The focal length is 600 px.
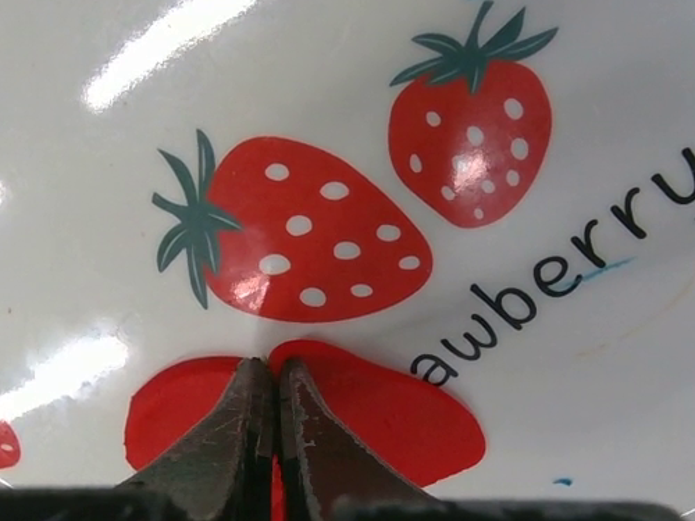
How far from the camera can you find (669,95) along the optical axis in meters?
0.120

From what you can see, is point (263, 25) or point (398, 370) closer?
point (263, 25)

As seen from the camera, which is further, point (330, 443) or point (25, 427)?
point (25, 427)

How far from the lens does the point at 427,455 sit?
0.164 m

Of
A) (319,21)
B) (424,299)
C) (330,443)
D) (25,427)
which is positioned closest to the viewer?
(330,443)

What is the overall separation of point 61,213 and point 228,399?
0.067m

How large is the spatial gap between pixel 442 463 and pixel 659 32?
11.3 cm

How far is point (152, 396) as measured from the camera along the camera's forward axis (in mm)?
162

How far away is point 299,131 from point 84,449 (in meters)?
0.121

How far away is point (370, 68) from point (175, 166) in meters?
0.047

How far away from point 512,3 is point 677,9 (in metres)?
0.028

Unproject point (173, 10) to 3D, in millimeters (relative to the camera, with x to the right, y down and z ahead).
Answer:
(-34, -49, 117)

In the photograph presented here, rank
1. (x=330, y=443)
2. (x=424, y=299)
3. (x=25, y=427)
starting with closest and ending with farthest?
(x=330, y=443) < (x=424, y=299) < (x=25, y=427)

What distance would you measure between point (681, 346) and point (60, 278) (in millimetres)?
151

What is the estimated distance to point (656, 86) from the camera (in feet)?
0.390

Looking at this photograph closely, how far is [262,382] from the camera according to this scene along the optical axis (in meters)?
0.122

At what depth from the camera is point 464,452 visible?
0.163 m

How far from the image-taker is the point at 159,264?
14.3 centimetres

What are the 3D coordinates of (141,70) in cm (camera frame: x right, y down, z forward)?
(-4.3, -4.0, 12.3)

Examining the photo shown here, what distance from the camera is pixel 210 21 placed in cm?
11.8

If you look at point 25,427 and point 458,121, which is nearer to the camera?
point 458,121

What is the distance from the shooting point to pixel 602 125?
0.403ft

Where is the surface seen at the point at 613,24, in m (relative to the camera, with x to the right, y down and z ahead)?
(0.048, -0.043, 0.114)
